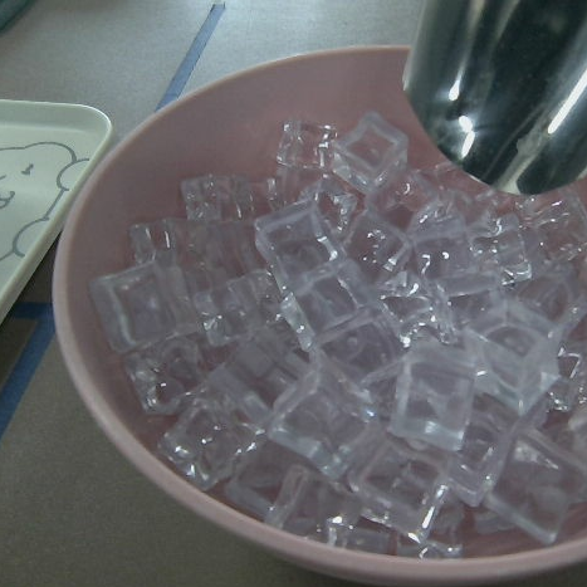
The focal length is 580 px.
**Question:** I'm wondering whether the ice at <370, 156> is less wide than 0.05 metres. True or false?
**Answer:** True

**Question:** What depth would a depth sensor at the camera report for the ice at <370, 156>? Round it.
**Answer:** Roughly 0.24 metres

